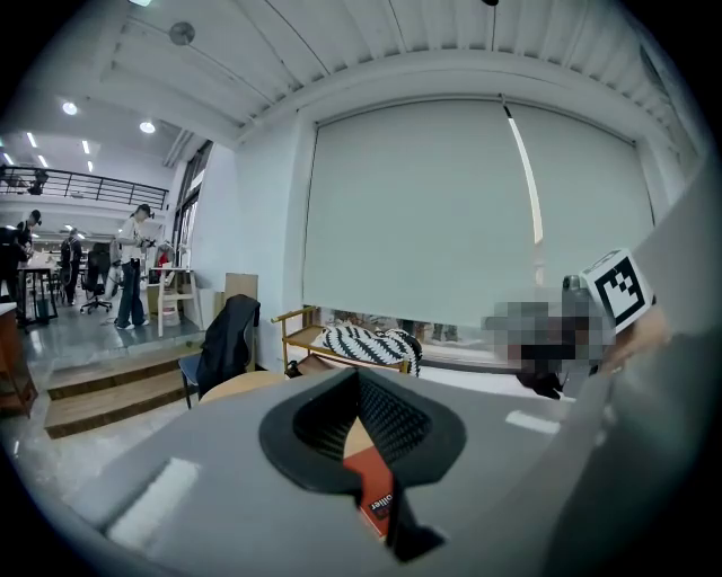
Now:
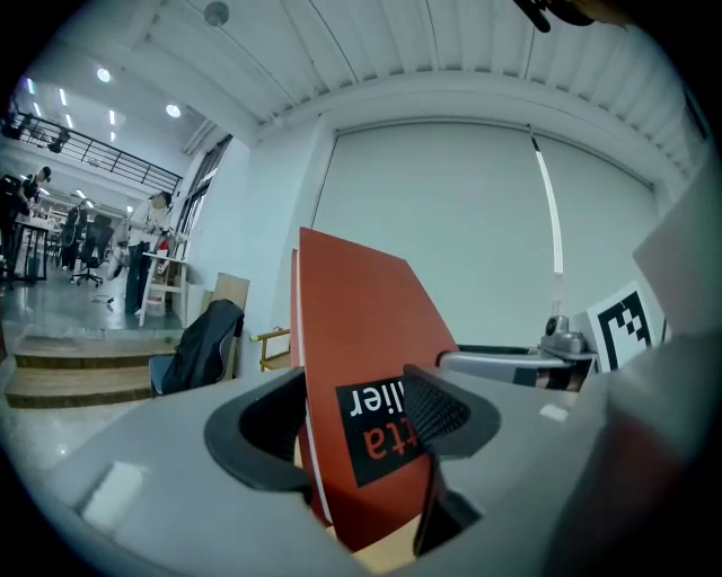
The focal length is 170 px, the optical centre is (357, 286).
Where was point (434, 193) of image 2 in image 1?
[415, 170]
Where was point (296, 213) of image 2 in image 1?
[290, 207]
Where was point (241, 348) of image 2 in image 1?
[260, 337]
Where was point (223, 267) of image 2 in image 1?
[230, 267]
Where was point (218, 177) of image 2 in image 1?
[206, 184]
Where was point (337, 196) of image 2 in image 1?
[326, 185]
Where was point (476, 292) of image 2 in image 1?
[462, 255]
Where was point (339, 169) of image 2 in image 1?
[323, 159]
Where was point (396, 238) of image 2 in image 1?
[385, 216]
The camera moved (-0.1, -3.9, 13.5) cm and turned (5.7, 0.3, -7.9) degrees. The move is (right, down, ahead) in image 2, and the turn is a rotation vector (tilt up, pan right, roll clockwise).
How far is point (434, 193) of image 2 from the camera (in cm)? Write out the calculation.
Same point in image 1: (415, 170)
Lens distortion: too large to triangulate
Depth ~ 97.0 cm
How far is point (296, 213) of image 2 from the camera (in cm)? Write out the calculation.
Same point in image 1: (290, 207)
Lens distortion: too large to triangulate
Depth ~ 116.1 cm
